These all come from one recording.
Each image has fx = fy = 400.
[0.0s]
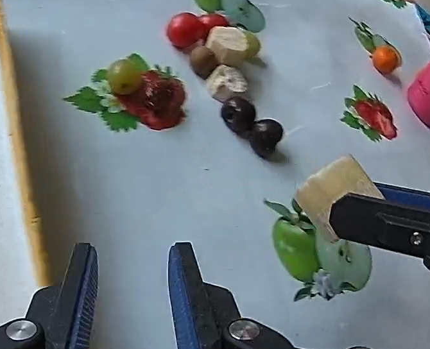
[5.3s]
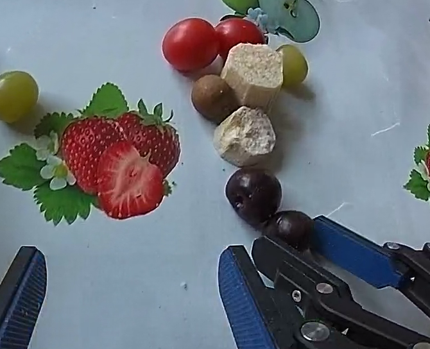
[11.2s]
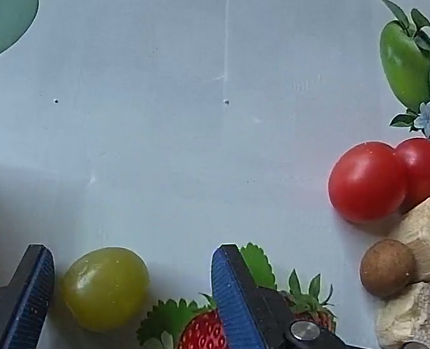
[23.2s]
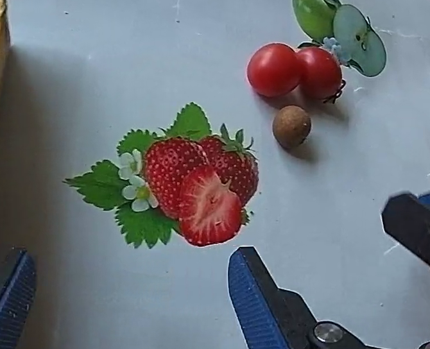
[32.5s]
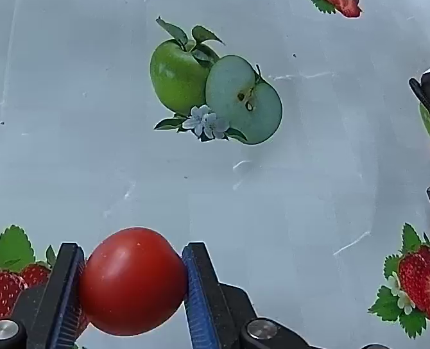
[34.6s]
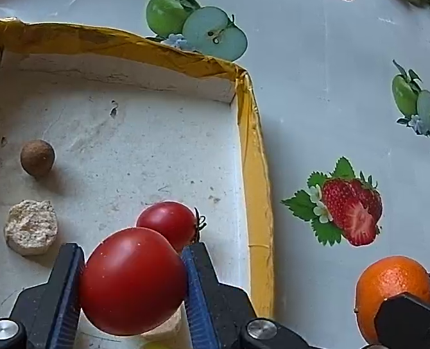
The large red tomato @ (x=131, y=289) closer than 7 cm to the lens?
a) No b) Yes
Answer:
a
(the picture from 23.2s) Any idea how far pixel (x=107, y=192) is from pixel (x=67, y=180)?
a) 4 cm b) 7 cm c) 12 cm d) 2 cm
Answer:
d
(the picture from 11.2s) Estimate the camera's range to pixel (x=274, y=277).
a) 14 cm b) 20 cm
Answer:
a
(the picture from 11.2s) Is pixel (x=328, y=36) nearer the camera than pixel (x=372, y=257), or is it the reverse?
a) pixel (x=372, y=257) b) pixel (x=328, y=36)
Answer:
a
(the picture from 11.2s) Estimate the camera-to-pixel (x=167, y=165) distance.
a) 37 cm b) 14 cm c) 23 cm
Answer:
b
